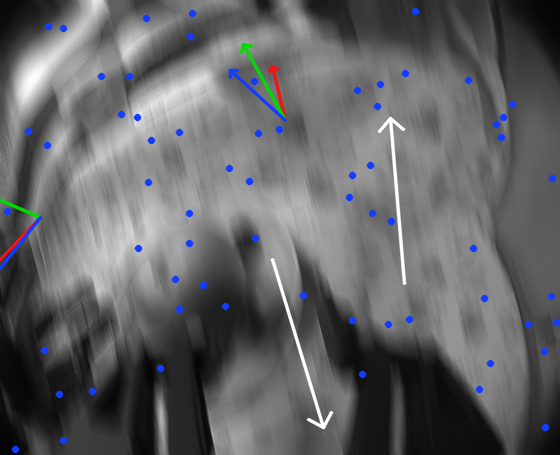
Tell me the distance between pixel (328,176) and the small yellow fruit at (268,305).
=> approx. 144 mm
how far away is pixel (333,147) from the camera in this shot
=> approx. 190 mm
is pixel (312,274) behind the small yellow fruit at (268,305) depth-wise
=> yes
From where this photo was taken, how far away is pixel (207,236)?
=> approx. 124 mm
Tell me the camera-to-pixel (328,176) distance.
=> approx. 211 mm
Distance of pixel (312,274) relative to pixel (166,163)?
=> approx. 196 mm
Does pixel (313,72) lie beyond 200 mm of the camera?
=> no
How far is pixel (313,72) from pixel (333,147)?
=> approx. 76 mm
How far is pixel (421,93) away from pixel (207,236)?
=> approx. 213 mm
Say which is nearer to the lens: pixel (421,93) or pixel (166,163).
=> pixel (421,93)
